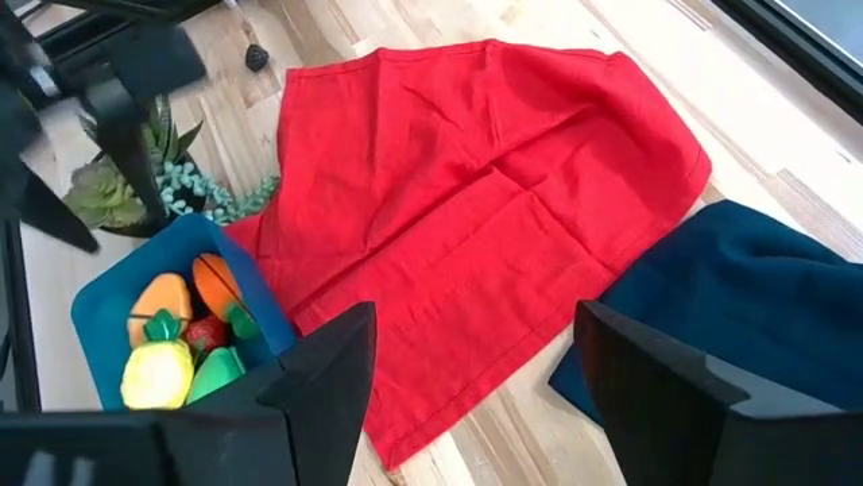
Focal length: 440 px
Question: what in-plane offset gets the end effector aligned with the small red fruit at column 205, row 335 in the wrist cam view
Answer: 0.198 m left; 0.135 m down

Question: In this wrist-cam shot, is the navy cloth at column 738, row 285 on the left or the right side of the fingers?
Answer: Right

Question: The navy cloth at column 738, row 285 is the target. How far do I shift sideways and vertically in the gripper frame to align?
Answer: 0.197 m right; 0.078 m down

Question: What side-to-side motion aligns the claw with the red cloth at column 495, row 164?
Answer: 0.037 m right

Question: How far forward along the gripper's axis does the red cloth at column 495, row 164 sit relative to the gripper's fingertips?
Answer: 0.288 m

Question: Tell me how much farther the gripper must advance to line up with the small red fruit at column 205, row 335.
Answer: 0.203 m

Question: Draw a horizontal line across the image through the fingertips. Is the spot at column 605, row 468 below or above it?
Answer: Below

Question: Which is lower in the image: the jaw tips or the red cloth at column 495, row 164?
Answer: The jaw tips

